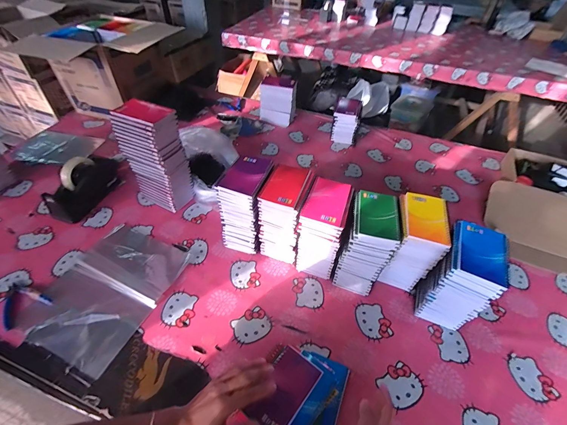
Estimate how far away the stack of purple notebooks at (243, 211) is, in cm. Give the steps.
Edges: (248, 156), (232, 249)
Physical size ≈ 23.9 cm
Size in pixels = √((248 − 232)² + (249 − 156)²) = 94 px
Focal length ≈ 280 px
Distance = focal length × physical size ÷ size in pixels = 280 × 23.9 ÷ 94 = 71.2 cm
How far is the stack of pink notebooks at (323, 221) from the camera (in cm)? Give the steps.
Edges: (332, 180), (309, 274)
Physical size ≈ 23.0 cm
Size in pixels = √((332 − 309)² + (274 − 180)²) = 97 px
Distance = focal length × physical size ÷ size in pixels = 280 × 23.0 ÷ 97 = 66.4 cm
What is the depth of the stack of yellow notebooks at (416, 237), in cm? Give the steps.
Edges: (432, 196), (405, 291)
Physical size ≈ 22.9 cm
Size in pixels = √((432 − 405)² + (291 − 196)²) = 99 px
Distance = focal length × physical size ÷ size in pixels = 280 × 22.9 ÷ 99 = 64.8 cm
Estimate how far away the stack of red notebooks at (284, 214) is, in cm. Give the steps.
Edges: (290, 166), (269, 257)
Physical size ≈ 23.0 cm
Size in pixels = √((290 − 269)² + (257 − 166)²) = 93 px
Distance = focal length × physical size ÷ size in pixels = 280 × 23.0 ÷ 93 = 69.2 cm
